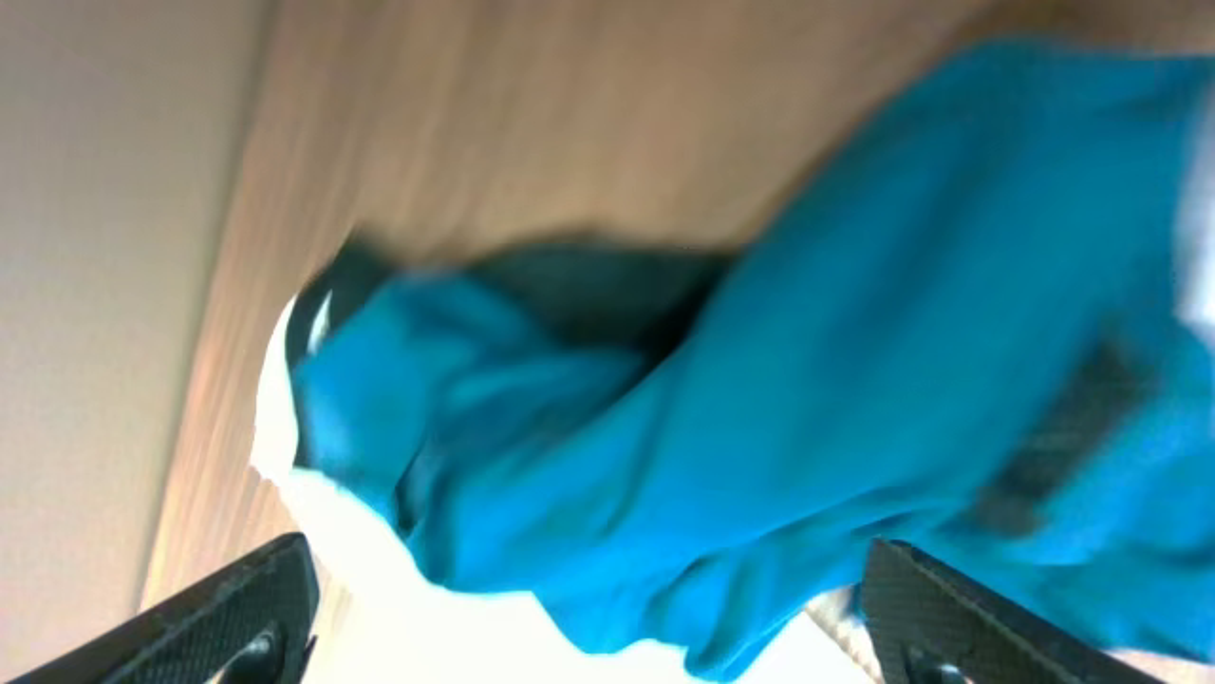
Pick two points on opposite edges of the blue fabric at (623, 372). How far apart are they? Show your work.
True size ~ 52.6 cm
Endpoints: (297, 388), (1200, 345)
Apparent size = sqrt((1200 - 297)**2 + (388 - 345)**2) = 904 px
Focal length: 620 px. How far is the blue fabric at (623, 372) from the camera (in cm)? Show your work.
Depth = focal length * true size / apparent size = 620 * 52.6 / 904 = 36.1 cm
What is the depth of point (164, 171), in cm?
48.3
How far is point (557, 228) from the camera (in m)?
0.41
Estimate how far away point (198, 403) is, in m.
0.55
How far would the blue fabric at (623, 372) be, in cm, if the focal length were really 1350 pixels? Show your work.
Depth = focal length * true size / apparent size = 1350 * 52.6 / 904 = 78.6 cm
